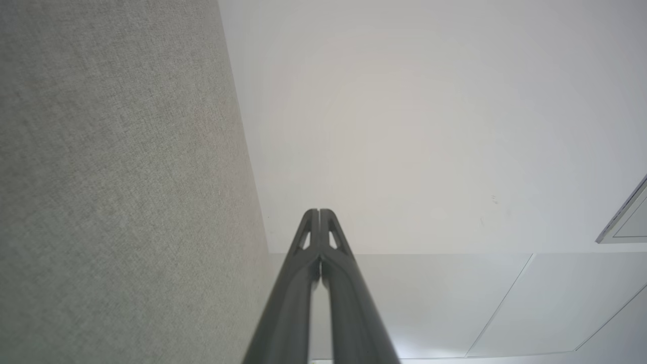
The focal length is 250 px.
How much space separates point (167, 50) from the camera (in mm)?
204

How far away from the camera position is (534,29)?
1.332ft

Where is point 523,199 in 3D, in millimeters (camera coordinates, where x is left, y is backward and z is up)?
(-472, -571, -17)

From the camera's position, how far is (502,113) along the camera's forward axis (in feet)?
1.547

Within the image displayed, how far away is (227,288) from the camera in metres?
0.318

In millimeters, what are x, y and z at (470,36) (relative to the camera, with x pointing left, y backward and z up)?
(-255, -416, 272)

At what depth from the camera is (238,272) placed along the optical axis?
14.28 inches

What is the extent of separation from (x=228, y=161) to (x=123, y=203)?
0.190 meters

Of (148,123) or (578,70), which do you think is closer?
(148,123)

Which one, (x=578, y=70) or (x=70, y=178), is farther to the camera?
(x=578, y=70)

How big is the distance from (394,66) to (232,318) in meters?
0.487

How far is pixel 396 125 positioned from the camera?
0.494 meters

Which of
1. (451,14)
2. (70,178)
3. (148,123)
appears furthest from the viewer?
(451,14)

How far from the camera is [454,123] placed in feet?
1.588

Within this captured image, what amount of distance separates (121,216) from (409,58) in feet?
1.558

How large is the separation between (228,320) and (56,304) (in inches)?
8.79

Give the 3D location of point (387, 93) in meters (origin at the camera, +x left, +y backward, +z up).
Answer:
(-0.121, -0.467, 0.188)

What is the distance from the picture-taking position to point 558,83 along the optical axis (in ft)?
1.451

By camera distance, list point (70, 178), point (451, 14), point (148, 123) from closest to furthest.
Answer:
1. point (70, 178)
2. point (148, 123)
3. point (451, 14)

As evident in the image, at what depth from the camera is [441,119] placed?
48.1cm

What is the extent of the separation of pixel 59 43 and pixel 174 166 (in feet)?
0.362

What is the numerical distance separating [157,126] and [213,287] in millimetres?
182

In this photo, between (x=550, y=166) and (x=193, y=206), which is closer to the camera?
(x=193, y=206)
